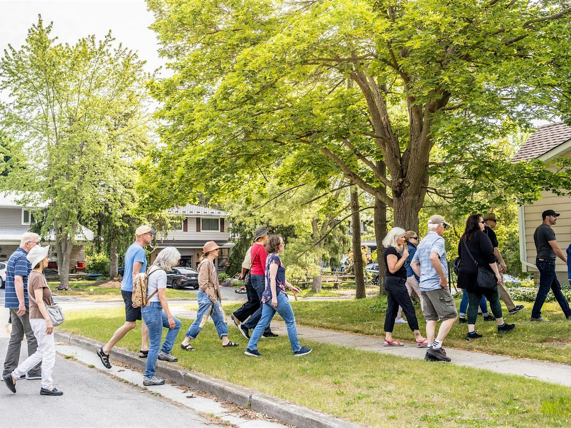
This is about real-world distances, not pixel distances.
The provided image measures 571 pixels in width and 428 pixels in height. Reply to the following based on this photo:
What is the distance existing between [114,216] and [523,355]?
1038 inches

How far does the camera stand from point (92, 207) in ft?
97.4

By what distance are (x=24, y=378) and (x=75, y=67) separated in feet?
78.6

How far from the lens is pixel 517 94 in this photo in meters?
9.46

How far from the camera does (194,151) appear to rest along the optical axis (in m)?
11.6

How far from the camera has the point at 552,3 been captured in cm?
1118

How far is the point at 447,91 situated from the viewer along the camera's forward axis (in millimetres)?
10914

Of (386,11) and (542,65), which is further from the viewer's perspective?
(386,11)

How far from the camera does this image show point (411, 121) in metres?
13.1

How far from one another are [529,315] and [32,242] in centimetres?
965

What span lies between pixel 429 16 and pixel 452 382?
662cm

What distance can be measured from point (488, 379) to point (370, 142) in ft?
31.5

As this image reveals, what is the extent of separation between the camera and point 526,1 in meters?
10.9

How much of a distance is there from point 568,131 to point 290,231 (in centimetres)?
2210

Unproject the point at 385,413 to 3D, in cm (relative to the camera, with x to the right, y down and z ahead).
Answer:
(99, 198, 511)

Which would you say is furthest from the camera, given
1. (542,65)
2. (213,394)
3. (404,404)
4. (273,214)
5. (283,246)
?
(273,214)

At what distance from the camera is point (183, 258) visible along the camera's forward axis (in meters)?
50.9

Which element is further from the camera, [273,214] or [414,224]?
[273,214]

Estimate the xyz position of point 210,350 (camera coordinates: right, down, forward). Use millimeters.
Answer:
(-1281, 2334, 8820)

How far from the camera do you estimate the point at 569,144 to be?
15.2 m

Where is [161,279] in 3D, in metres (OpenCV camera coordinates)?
(-1.70, 0.90, 7.09)

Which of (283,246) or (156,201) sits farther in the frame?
(156,201)

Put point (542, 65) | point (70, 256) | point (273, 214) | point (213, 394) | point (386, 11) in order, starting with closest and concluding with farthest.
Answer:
point (213, 394) < point (542, 65) < point (386, 11) < point (273, 214) < point (70, 256)
